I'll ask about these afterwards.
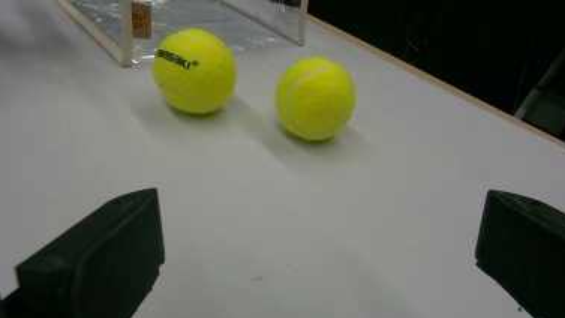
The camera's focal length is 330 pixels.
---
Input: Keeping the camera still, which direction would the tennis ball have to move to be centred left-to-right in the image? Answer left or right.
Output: Right.
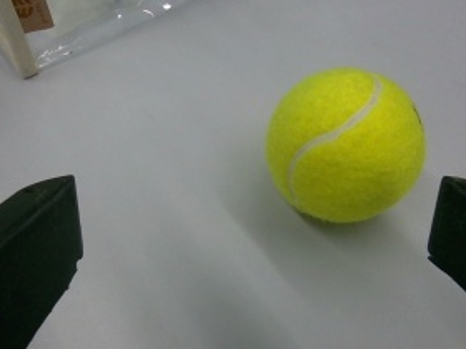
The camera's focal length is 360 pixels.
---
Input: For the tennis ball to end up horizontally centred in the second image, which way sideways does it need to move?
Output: Left.
